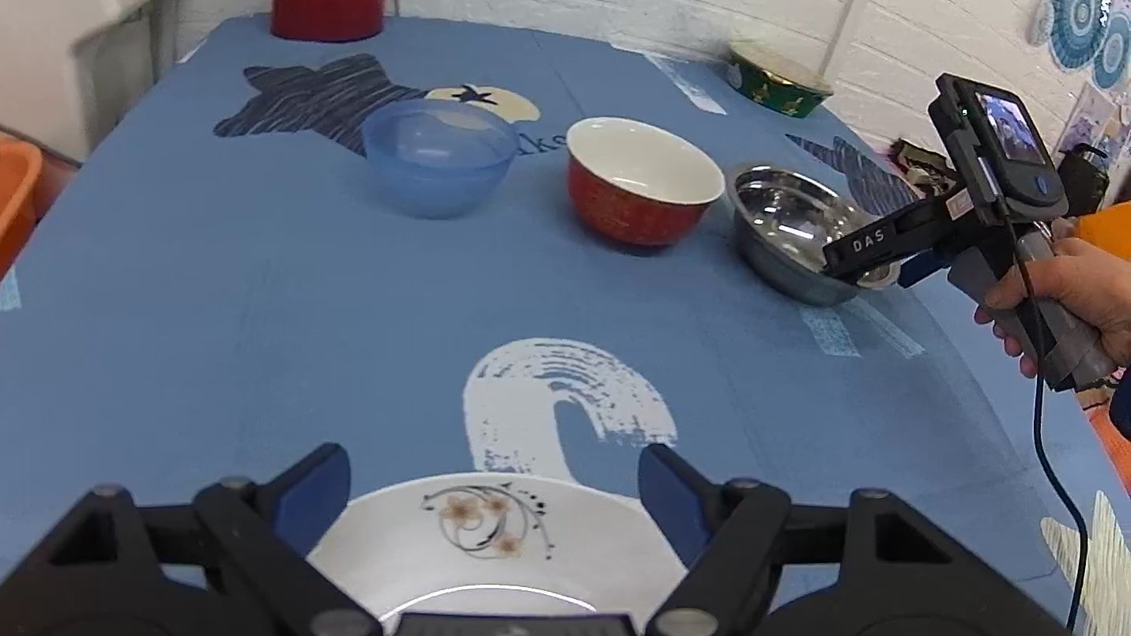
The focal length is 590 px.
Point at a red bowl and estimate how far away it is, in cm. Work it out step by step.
Location: (623, 197)
Edges: (570, 156), (702, 211)
Span in the image = √((702 - 570)² + (211 - 156)²) = 143 px
Physical span ≈ 8.6 cm
Depth = focal length · physical span / span in the image = 590 · 8.6 / 143 = 35.5 cm
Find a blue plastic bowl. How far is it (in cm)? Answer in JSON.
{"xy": [426, 140], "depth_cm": 39.1}
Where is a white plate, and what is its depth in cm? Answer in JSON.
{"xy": [461, 543], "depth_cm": 19.0}
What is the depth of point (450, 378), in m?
0.28
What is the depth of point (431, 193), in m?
0.34
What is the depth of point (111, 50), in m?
0.51
